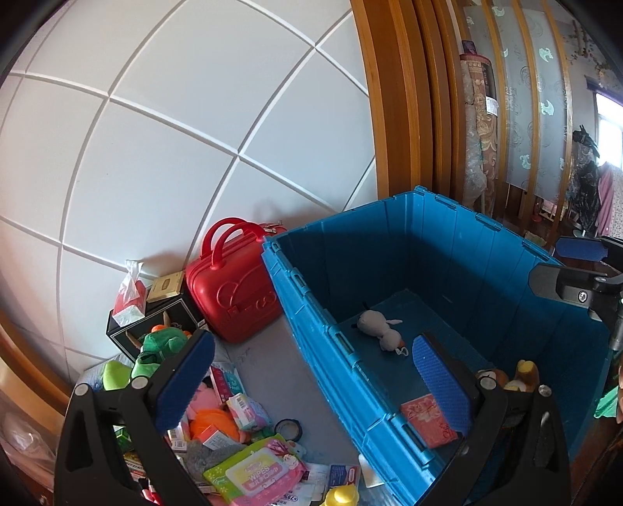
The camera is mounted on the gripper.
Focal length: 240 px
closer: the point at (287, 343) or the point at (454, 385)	point at (454, 385)
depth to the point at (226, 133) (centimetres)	50.9
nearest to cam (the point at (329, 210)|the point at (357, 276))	point at (357, 276)
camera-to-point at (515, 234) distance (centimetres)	31.0
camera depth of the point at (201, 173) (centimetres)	53.2
